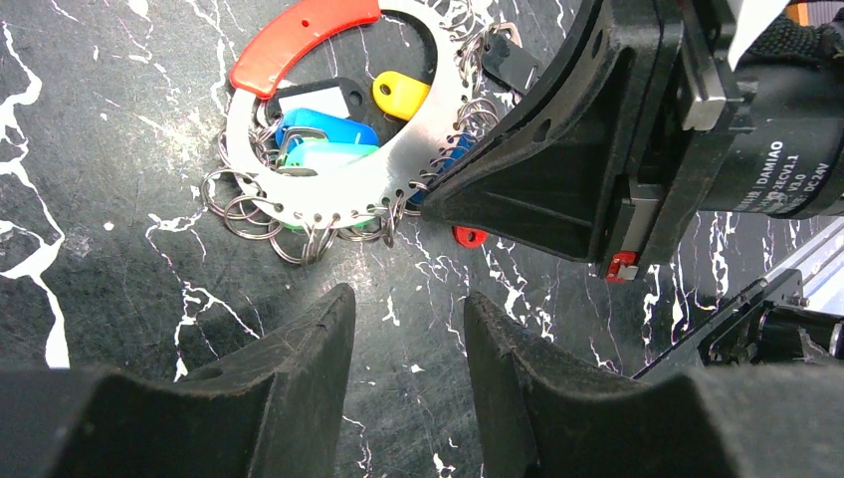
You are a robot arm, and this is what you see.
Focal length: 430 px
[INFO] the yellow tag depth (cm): 20.3
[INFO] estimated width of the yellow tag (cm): 2.4
